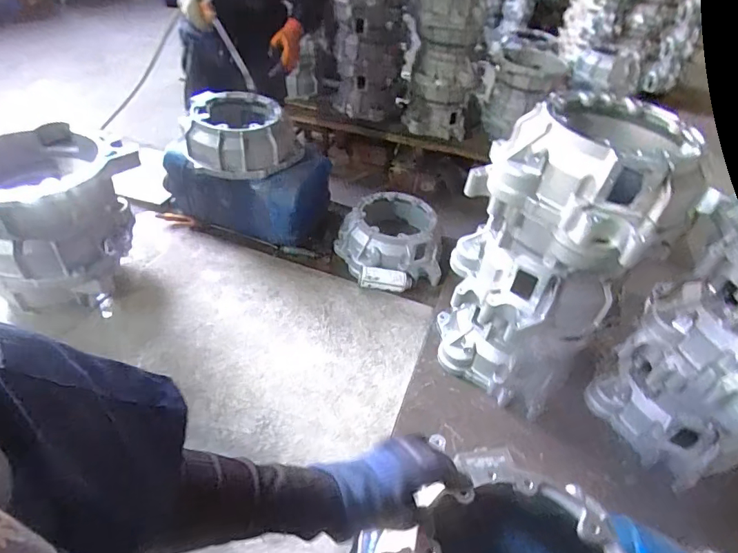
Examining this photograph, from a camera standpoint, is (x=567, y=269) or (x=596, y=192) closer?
(x=596, y=192)

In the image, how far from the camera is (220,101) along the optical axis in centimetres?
131.5

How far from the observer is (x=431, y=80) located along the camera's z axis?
6.661ft

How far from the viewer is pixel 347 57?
6.379ft

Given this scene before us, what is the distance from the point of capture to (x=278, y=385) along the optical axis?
103.3cm

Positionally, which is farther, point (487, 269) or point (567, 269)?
point (487, 269)

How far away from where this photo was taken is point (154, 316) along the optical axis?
44.95 inches

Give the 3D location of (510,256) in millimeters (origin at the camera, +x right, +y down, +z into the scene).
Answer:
(272, -38, 874)

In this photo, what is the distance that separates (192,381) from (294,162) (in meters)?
0.669

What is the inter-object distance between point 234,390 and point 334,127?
5.474ft

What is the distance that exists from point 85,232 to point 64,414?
2.923 feet

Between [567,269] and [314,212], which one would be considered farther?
[314,212]

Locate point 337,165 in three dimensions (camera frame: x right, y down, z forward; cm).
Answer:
(-18.1, -63.9, 261.6)

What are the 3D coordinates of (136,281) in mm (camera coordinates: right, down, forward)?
(-637, 14, 1240)

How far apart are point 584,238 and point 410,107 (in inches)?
66.78

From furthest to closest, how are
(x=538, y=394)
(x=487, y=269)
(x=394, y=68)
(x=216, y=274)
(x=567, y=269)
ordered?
(x=394, y=68)
(x=216, y=274)
(x=538, y=394)
(x=487, y=269)
(x=567, y=269)

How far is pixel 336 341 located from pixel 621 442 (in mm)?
695

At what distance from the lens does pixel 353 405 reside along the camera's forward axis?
3.358 feet

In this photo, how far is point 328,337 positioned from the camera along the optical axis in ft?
3.783

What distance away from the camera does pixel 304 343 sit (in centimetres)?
113.7

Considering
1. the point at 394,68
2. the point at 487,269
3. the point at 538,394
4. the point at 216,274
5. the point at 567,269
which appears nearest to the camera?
the point at 567,269

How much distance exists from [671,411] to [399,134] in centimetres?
173.3

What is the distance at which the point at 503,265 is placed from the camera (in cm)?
88.8
